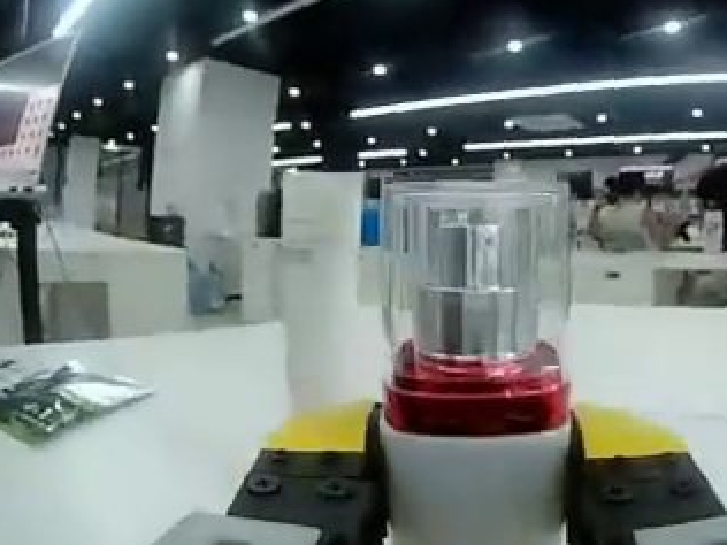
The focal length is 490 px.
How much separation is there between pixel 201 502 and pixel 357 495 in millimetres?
222

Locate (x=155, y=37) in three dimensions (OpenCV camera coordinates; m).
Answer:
(-2.307, -2.275, 4.336)

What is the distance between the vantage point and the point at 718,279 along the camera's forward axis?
2715 millimetres

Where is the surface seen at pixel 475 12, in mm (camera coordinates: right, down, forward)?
(830, -2079, 3424)

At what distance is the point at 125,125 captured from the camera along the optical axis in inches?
198.10

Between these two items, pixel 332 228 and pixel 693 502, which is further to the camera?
pixel 332 228

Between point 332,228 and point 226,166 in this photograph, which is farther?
point 226,166

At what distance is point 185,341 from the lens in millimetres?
618

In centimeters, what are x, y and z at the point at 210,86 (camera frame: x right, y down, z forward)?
(-159.3, -175.2, 442.6)

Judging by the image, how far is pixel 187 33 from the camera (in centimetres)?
421.2

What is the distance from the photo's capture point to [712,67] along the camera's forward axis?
3.194 m

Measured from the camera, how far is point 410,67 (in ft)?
15.023

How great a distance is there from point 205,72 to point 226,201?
4.226 ft

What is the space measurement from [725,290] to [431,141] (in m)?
2.964

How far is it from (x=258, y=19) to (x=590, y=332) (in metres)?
4.008

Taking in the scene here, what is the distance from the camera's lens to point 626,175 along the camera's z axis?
383.7 cm

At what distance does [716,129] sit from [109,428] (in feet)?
16.018

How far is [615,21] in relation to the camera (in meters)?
3.051

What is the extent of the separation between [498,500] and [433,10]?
4.058 m

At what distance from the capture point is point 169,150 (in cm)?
452.9

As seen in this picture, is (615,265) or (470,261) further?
(615,265)

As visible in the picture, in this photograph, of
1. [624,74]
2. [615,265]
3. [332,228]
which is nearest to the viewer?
[332,228]

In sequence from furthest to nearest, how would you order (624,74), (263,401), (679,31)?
(624,74)
(679,31)
(263,401)
